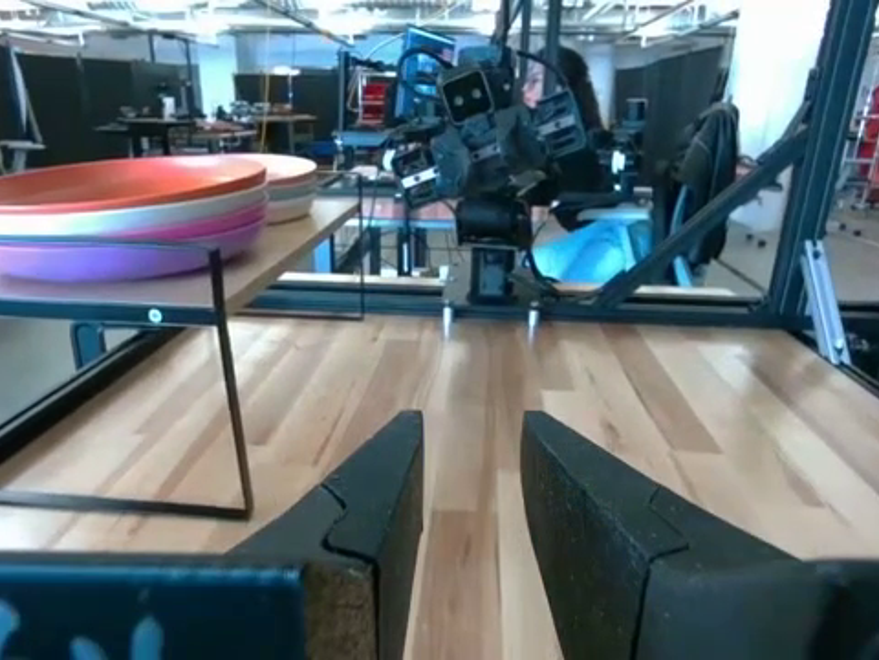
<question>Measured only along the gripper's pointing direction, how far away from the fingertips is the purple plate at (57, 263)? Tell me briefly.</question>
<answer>Around 22.7 centimetres forward.</answer>
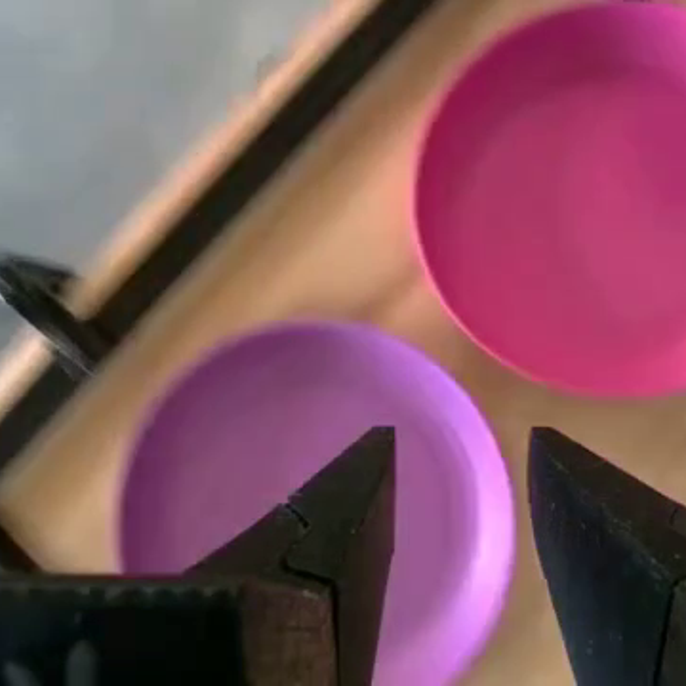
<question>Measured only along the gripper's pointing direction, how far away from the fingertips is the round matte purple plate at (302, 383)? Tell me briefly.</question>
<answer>Around 20.1 centimetres forward.</answer>
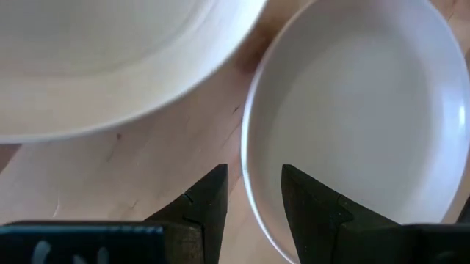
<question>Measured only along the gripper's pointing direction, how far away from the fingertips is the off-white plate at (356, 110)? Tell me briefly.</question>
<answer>Around 6.8 centimetres forward.</answer>
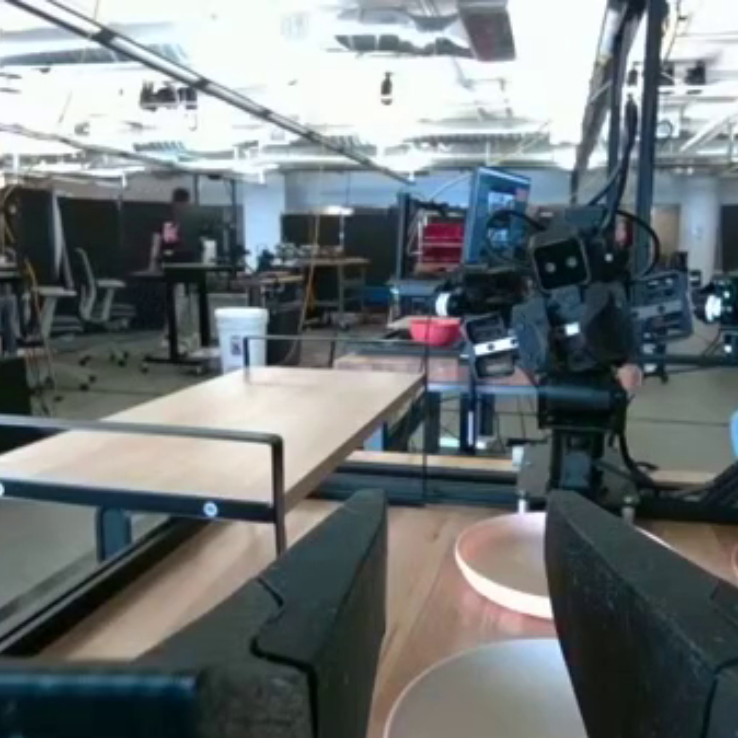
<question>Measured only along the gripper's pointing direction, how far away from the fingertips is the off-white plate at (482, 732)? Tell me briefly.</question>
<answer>Around 22.2 centimetres forward.</answer>
